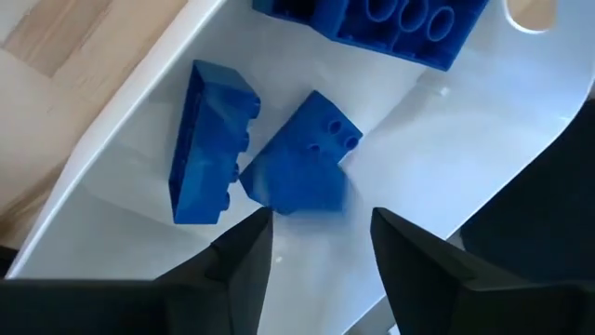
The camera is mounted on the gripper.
TCP aim correction toward the white tray at x=483, y=140: Right by 8.2 centimeters, up by 1.8 centimeters.
TCP aim correction toward the blue block at x=307, y=159: Left by 0.6 centimeters, up by 0.6 centimeters.
forward distance from the fingertips along the gripper's pointing direction to the white tray at x=483, y=140: 5.1 centimeters.
